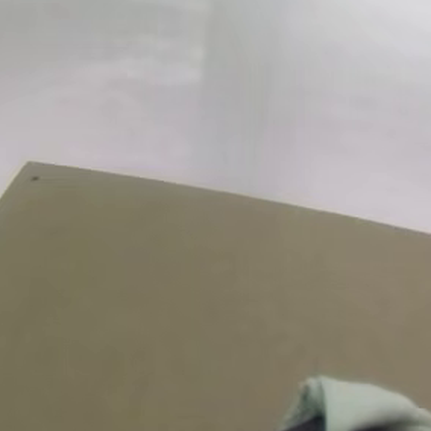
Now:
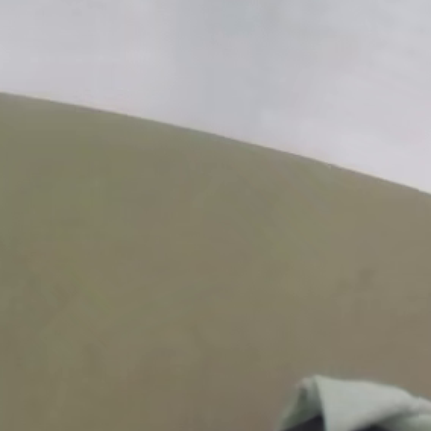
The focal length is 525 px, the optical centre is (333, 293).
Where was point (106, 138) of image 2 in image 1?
[172, 197]
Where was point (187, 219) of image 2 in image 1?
[223, 236]
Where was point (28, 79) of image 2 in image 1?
[96, 167]
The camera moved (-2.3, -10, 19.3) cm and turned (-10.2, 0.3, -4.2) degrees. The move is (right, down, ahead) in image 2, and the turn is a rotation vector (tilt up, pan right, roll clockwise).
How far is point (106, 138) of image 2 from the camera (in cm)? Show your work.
Match in image 1: (172, 197)
Lens distortion: too large to triangulate
Depth ≈ 25.0 cm
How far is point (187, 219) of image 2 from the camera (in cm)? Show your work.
Match in image 1: (223, 236)
Lens distortion: too large to triangulate
Depth ≈ 23.9 cm
